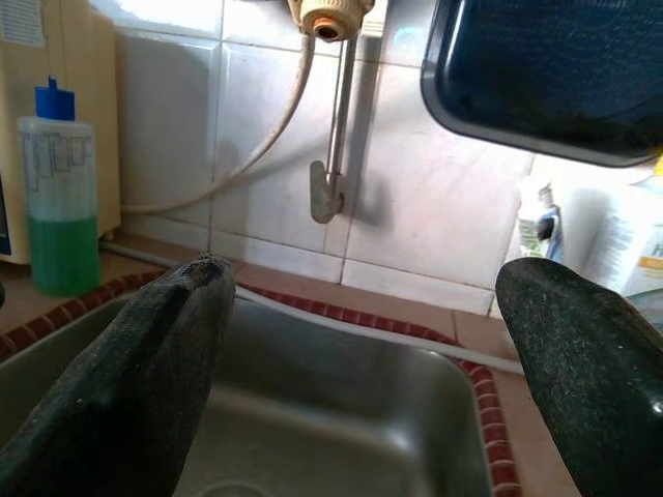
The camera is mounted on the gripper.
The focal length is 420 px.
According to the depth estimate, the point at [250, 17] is 19.0 in from the camera.
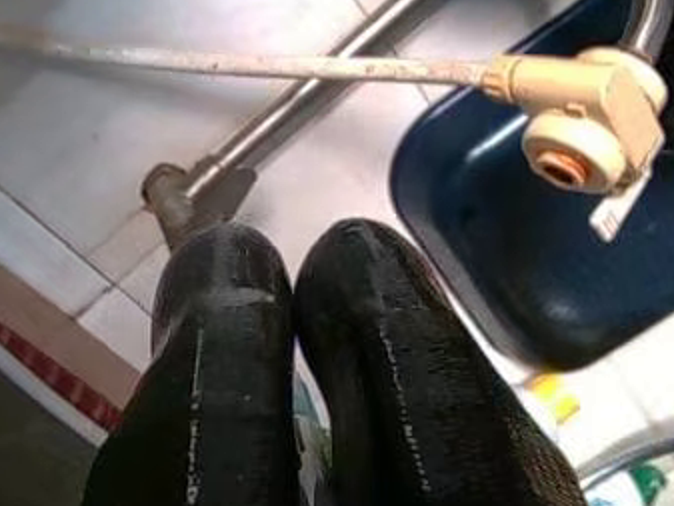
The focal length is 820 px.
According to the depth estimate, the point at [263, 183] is 20.5 in from the camera.
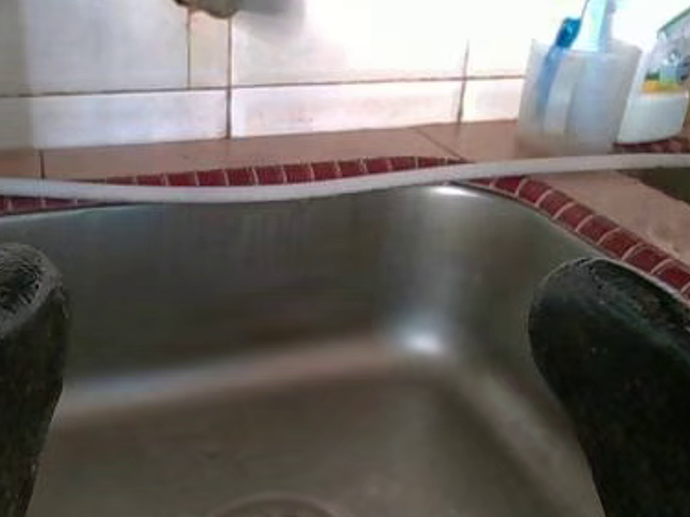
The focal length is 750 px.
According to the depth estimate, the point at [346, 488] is 17.9 in from the camera.
